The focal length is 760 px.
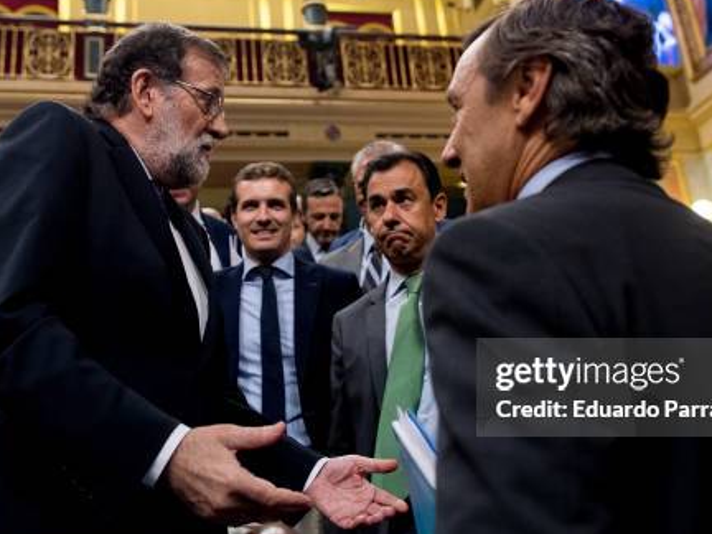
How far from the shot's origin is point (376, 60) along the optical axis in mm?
9669

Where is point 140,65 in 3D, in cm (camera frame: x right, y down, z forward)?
(-43, -41, 155)

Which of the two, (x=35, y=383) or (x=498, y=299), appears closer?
(x=498, y=299)

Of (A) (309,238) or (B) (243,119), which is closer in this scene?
(A) (309,238)

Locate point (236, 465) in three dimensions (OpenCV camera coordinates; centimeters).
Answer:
(-16, 27, 104)

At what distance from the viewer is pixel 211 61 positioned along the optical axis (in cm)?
160

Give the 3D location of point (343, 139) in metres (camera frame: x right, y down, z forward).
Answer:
(-0.15, -1.55, 9.22)

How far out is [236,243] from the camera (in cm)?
407

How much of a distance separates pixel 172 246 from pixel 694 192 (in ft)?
27.8

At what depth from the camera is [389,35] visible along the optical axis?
968 cm

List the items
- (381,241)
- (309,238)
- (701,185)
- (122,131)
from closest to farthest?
(122,131), (381,241), (309,238), (701,185)

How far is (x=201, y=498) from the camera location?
104 cm

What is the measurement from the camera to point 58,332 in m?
1.06

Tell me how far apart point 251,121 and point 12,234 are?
26.6 feet

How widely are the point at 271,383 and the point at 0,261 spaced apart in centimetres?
132

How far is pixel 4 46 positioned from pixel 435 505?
930 centimetres

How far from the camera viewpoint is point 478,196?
109cm

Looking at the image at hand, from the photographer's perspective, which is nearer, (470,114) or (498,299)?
(498,299)

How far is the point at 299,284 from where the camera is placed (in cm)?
264

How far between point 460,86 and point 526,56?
0.48 ft

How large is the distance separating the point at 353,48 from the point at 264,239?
7.43 metres

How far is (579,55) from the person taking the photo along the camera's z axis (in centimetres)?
99

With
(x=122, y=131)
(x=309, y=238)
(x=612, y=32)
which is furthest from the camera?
(x=309, y=238)
